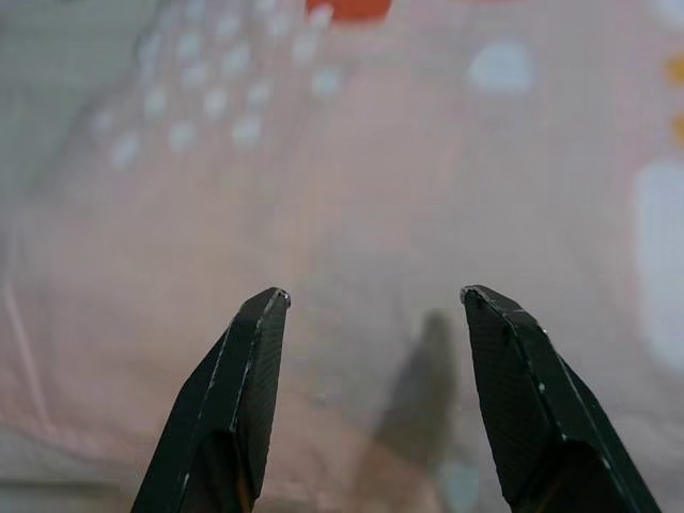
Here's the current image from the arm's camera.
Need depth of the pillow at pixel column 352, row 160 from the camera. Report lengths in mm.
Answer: around 160 millimetres
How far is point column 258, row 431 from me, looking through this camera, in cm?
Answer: around 8.1 centimetres
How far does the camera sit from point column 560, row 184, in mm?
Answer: around 144 millimetres
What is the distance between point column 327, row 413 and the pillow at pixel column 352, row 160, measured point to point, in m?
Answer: around 0.088 metres
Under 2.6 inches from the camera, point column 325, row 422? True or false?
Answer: false
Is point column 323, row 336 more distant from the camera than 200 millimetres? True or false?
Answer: false
